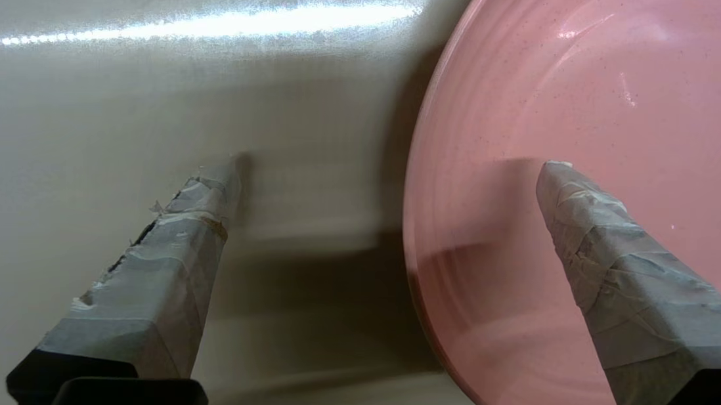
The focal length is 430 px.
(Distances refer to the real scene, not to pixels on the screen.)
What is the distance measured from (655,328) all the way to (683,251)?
119mm

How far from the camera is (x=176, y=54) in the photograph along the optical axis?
12.3cm

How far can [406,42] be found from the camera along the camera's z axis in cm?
13.3

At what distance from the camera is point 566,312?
17.2 centimetres

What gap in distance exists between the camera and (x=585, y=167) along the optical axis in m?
0.155

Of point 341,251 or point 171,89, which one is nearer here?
point 171,89

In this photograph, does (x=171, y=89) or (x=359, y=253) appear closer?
(x=171, y=89)

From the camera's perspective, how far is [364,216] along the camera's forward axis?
14.9 centimetres

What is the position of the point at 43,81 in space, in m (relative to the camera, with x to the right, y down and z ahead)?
(-0.090, -0.035, 0.119)

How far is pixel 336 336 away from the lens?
0.164 meters

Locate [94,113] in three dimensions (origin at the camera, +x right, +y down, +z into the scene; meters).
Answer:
(-0.078, -0.026, 0.124)

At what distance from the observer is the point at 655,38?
14.5 cm

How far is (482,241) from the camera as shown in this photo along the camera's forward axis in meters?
0.156

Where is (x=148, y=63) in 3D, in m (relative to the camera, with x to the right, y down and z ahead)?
(-0.062, -0.041, 0.123)

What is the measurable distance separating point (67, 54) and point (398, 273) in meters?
0.126

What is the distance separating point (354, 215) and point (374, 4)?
68 mm

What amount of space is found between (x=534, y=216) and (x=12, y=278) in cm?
17.7

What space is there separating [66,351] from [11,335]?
0.319 feet

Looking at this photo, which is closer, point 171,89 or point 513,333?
point 171,89

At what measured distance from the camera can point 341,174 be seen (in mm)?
143
